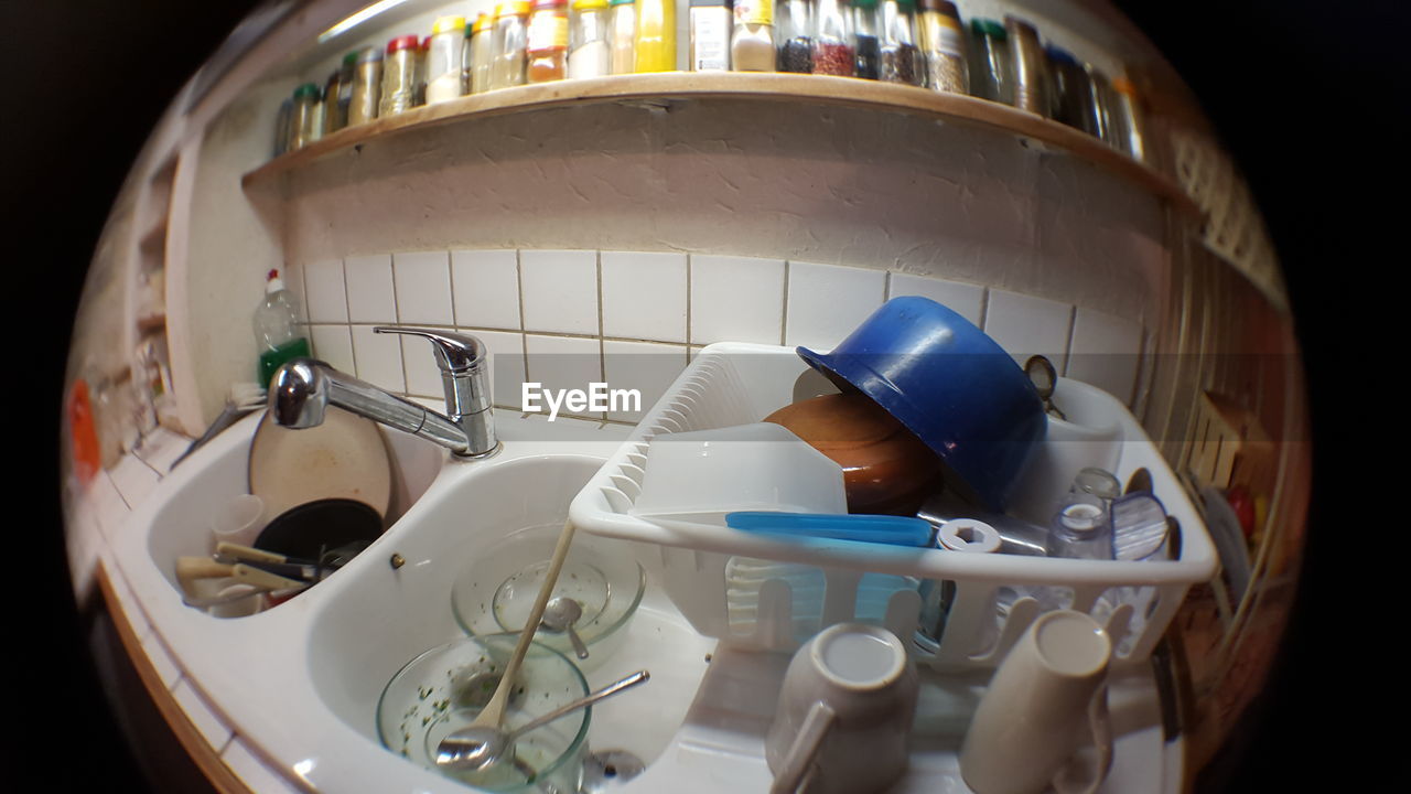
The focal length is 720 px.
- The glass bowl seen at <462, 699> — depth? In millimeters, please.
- 618 mm
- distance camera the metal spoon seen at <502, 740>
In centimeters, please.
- 58.4 cm
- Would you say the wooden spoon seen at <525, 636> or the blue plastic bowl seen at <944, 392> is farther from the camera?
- the wooden spoon
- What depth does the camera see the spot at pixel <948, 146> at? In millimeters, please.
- 505 mm
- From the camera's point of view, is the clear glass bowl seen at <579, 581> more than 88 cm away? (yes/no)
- no
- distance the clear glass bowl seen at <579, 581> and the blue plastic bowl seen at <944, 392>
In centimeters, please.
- 36.7 cm
